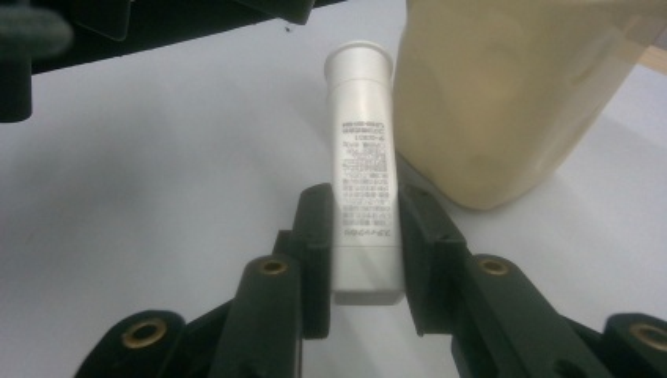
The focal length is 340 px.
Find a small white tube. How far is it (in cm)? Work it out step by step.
Position in the image: (367, 274)
Opposite edges: (333, 174), (395, 172)
Size in the image = sqrt((395 - 333)^2 + (174 - 172)^2) = 62 px
Physical size ≈ 1.5 cm
Distance from the camera = focal length * physical size / size in the image = 340 * 1.5 / 62 = 8.2 cm
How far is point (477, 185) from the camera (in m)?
0.17
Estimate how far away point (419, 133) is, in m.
0.18
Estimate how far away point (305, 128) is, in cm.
23.3
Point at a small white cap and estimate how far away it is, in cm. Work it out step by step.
Position in the image: (359, 60)
Opposite edges: (326, 65), (392, 63)
Size in the image = sqrt((392 - 326)^2 + (65 - 63)^2) = 66 px
Physical size ≈ 2.1 cm
Distance from the camera = focal length * physical size / size in the image = 340 * 2.1 / 66 = 10.8 cm
